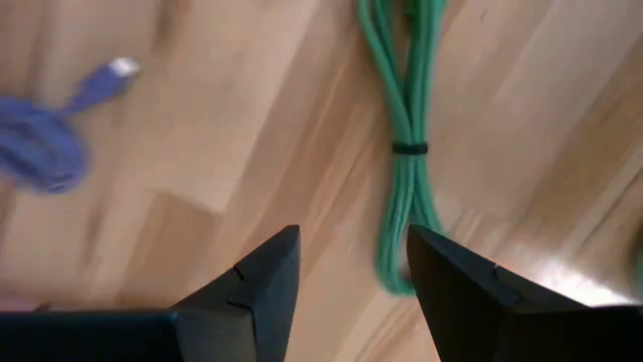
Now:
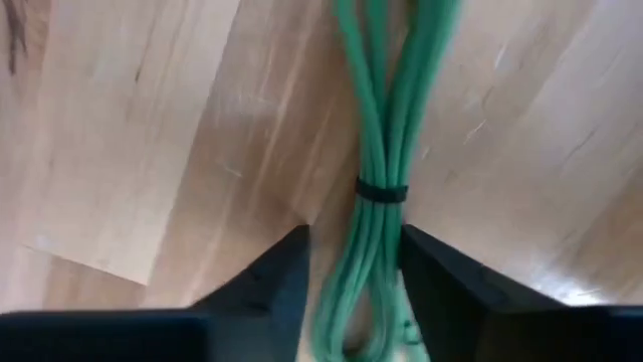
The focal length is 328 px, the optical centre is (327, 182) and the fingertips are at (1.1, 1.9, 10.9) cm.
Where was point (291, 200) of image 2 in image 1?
[336, 149]
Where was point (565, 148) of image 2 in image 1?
[522, 120]
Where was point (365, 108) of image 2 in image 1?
[388, 86]
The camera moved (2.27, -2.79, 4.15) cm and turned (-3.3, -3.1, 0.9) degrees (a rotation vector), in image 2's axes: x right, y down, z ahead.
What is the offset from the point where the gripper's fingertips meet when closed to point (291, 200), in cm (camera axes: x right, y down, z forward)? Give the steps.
In image 1: (336, 149)
Lens distortion: small
Corrected for the turn = (336, 149) rotated by (3.3, 3.1, -0.9) degrees = (353, 129)
Disparity in y = 129 - 200 = -71 px
Pixels from centre = 129 - 182 = -53 px
Depth = (focal length * move down - pixels from centre * move ahead) / disparity = (328 * (-2.79) - (-53) * 4.15) / (-71) = (-915.12 - (-219.95)) / (-71) = -695.17 / (-71) = 9.8 cm
Right of the camera = (x - centre x) * depth / focal length = (291 - 327) * 9.8 / 328 = -1.1 cm
Down from the camera = (y - centre y) * depth / focal length = (200 - 182) * 9.8 / 328 = 0.5 cm
From the fingertips = (right, down, depth) - fingertips = (-1.1, 0.5, 9.8) - (1.1, 1.9, 10.9) = (-2.2, -1.4, -1.1) cm
Between the fingers? maybe
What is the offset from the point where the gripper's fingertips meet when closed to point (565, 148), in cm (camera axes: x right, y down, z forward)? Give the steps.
In image 1: (522, 120)
Lens distortion: small
Corrected for the turn = (522, 120) rotated by (3.3, 3.1, -0.9) degrees = (548, 94)
Disparity in y = 94 - 148 = -54 px
Pixels from centre = 94 - 182 = -88 px
Depth = (focal length * move down - pixels from centre * move ahead) / disparity = (328 * (-2.79) - (-88) * 4.15) / (-54) = (-915.12 - (-365.2)) / (-54) = -549.92 / (-54) = 10.2 cm
Right of the camera = (x - centre x) * depth / focal length = (565 - 327) * 10.2 / 328 = 7.4 cm
Down from the camera = (y - centre y) * depth / focal length = (148 - 182) * 10.2 / 328 = -1.1 cm
From the fingertips = (right, down, depth) - fingertips = (7.4, -1.1, 10.2) - (1.1, 1.9, 10.9) = (6.3, -3.0, -0.7) cm
Between the fingers? no
